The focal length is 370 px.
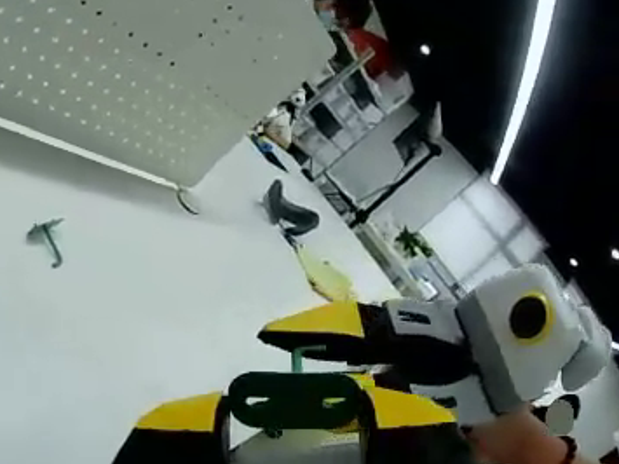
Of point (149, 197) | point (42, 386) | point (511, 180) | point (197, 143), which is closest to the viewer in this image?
point (42, 386)

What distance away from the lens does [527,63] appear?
220.0 cm

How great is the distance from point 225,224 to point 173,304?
31.2 centimetres

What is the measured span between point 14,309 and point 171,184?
1.405 feet

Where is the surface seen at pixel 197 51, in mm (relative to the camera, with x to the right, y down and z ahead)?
(-142, -234, 420)

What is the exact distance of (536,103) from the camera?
3257 mm

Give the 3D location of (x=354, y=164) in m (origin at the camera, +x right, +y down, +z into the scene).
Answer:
(0.677, -0.991, 5.382)

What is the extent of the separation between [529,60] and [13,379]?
3008 millimetres

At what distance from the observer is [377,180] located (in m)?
5.34

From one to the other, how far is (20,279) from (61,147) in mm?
235

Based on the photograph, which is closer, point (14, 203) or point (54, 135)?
point (14, 203)

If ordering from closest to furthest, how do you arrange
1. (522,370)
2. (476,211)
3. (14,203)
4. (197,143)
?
(522,370) → (14,203) → (197,143) → (476,211)

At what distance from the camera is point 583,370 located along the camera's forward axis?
153 millimetres

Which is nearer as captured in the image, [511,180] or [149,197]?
[149,197]

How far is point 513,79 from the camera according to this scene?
129.84 inches

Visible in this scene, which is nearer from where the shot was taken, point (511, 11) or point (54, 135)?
point (54, 135)

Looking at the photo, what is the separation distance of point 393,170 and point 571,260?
10.543ft

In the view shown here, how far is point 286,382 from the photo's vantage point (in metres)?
0.11

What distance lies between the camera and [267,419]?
0.344ft

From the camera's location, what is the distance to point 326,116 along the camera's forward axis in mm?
4482

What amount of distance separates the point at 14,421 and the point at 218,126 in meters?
0.50

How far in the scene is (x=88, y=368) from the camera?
9.64 inches

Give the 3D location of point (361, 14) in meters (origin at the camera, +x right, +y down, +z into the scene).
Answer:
(0.666, -2.597, 3.856)
